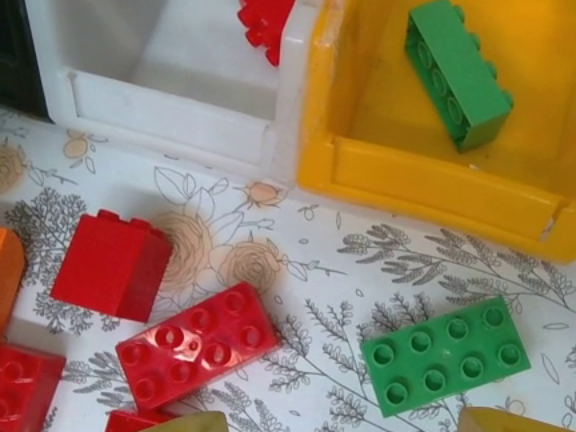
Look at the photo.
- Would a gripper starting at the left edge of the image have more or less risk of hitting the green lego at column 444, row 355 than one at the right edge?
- less
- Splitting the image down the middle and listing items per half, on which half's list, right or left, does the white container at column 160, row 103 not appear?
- right
